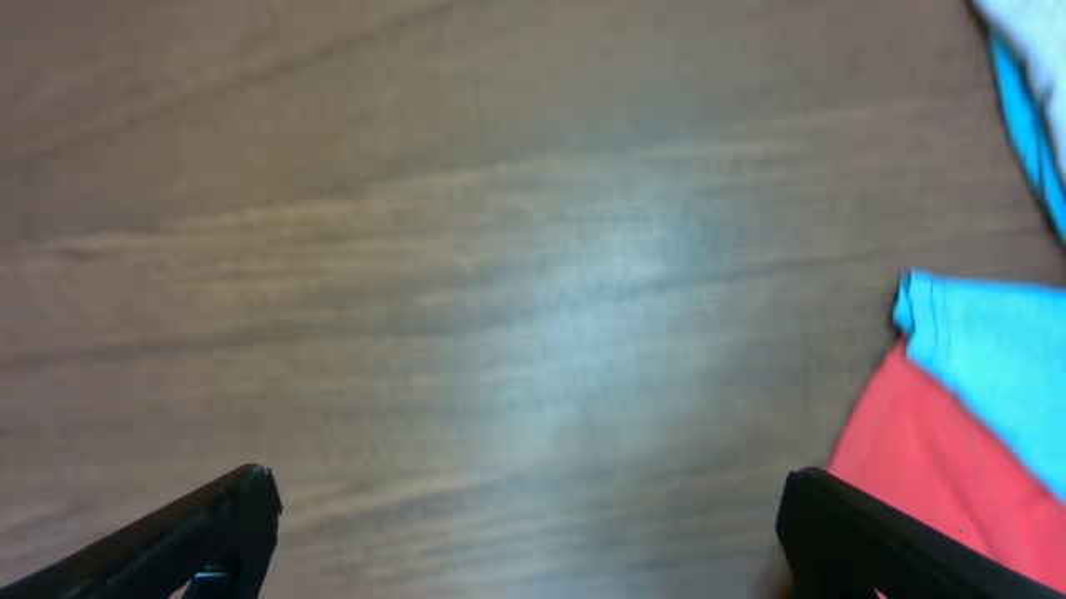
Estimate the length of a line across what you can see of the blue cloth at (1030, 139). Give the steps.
True span ≈ 10.0 cm
Opposite edges: (999, 35), (1060, 235)
Span in pixels = √((1060 - 999)² + (235 - 35)²) = 209 px
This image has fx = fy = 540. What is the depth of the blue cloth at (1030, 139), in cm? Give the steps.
Distance from the camera = focal length · true span / span in pixels = 540 · 10.0 / 209 = 25.8 cm
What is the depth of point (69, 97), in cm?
37.0
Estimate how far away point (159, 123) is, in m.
0.35
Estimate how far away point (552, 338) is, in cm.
27.8
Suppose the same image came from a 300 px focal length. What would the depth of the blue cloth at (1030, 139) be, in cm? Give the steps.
Distance from the camera = focal length · true span / span in pixels = 300 · 10.0 / 209 = 14.4 cm
